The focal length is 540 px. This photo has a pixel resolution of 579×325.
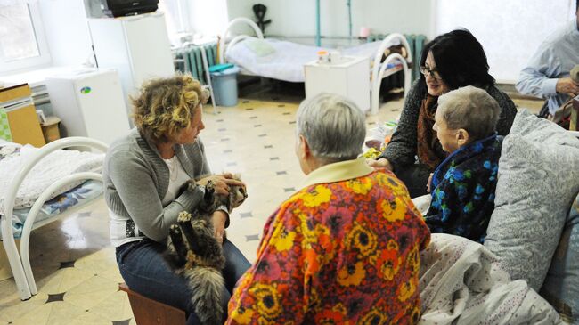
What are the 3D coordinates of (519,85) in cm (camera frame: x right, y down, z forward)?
(134, -45, 315)

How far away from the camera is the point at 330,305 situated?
1319 millimetres

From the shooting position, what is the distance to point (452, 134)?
1828mm

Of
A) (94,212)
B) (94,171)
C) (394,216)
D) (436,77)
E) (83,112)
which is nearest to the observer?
(394,216)

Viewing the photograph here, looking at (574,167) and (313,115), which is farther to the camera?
(574,167)

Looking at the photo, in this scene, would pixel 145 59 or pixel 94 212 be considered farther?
pixel 145 59

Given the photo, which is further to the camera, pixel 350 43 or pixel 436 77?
pixel 350 43

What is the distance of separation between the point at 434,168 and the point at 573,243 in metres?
0.90

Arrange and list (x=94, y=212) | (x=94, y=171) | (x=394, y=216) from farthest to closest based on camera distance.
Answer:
(x=94, y=212)
(x=94, y=171)
(x=394, y=216)

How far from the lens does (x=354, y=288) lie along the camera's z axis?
4.30 feet

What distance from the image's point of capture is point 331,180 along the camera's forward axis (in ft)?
4.33

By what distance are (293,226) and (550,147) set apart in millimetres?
945

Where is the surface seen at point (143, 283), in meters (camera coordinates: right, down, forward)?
(-0.51, 0.43, 1.91)

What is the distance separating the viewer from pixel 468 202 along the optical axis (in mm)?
1753

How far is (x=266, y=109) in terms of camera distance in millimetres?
6098

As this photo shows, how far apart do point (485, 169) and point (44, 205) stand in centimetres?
225

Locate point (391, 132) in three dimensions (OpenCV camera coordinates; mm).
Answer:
(592, -176, 3135)

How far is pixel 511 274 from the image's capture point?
1631mm

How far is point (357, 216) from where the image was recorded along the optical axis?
50.3 inches

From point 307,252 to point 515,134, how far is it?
0.95m

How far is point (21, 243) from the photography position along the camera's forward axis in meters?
2.70

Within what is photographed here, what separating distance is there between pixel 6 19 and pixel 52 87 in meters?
1.04

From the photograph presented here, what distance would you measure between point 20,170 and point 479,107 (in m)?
2.09
